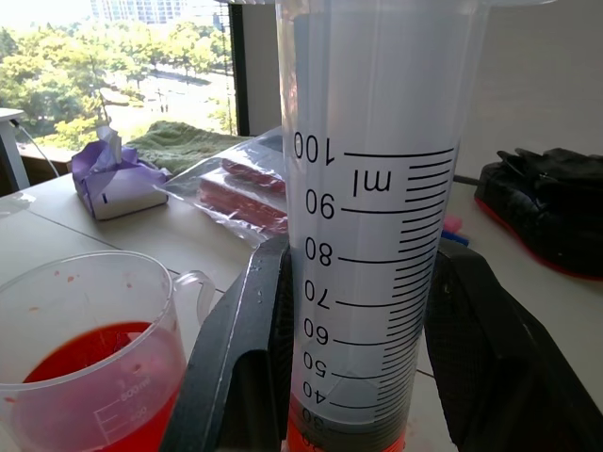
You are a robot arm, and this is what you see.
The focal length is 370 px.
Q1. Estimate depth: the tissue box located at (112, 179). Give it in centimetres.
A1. about 47.3 centimetres

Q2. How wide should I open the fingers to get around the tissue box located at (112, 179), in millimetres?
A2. about 123 millimetres

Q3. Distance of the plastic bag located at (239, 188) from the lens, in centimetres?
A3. about 44.6 centimetres

